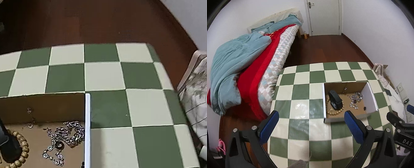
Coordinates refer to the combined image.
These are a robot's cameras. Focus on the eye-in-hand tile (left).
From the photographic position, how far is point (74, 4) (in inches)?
64.65

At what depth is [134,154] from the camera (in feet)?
0.894

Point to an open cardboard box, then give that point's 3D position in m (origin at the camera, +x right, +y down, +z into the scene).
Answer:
[88, 136], at (-0.018, 0.060, 0.214)

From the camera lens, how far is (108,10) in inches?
61.69

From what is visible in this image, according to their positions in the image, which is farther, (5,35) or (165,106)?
(5,35)

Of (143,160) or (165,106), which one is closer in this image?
(143,160)

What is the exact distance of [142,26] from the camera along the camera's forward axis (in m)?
1.409

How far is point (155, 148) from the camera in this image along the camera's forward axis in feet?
0.922

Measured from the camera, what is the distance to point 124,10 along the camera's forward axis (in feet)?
5.172

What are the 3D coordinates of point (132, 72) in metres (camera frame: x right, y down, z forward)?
(0.059, -0.025, 0.393)

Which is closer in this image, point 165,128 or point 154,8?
point 165,128

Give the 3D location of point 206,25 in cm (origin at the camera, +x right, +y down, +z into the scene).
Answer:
(60.8, -39.5, 101.3)

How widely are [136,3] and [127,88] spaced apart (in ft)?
5.238

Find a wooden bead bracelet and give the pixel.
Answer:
(19, 161)

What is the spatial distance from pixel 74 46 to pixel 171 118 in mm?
271

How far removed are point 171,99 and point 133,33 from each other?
1.056 m

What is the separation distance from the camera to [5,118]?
0.284 m

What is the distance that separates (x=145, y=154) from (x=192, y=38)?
115.5 centimetres

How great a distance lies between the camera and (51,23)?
1.399 meters
